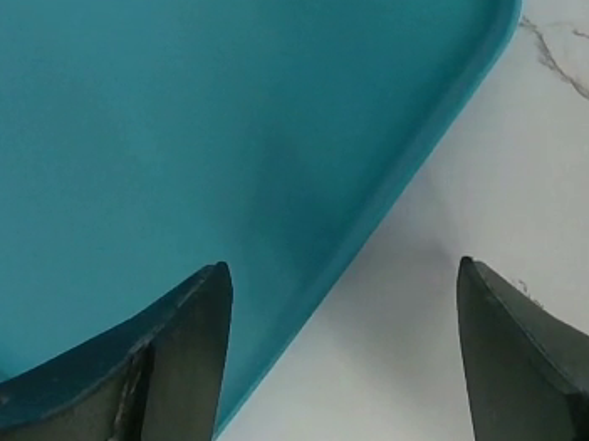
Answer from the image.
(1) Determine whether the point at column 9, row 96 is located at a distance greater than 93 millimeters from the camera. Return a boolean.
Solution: True
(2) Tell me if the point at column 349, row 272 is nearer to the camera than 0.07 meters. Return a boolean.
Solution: False
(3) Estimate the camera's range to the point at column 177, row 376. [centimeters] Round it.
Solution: 10
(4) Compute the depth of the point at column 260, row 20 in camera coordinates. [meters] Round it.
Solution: 0.15
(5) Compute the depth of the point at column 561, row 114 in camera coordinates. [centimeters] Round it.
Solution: 14
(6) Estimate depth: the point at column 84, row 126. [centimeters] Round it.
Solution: 17
